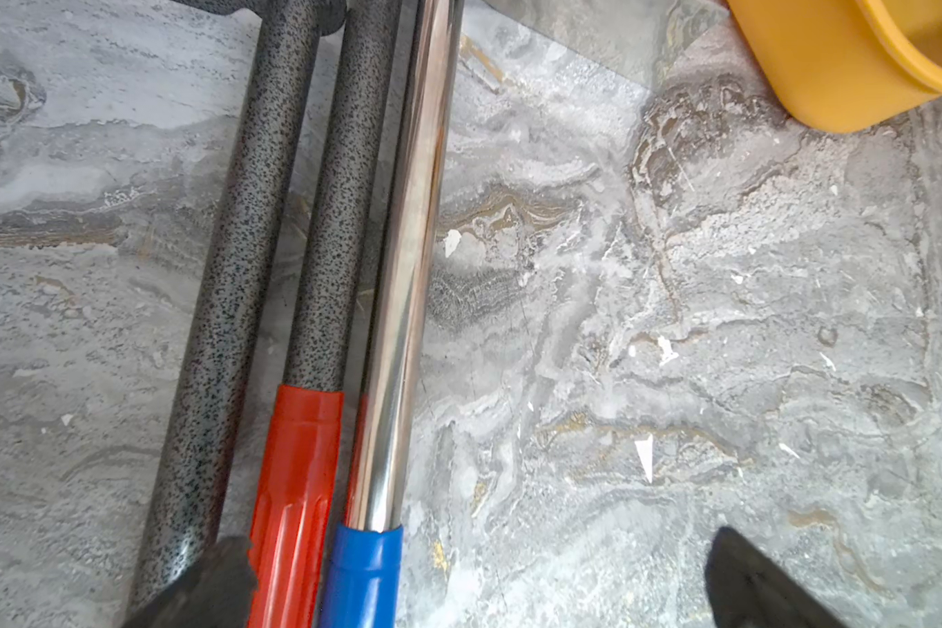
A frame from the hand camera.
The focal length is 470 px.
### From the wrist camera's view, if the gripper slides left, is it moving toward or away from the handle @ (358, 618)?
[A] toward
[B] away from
[A]

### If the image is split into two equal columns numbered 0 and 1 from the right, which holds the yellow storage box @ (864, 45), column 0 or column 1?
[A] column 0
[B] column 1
[A]

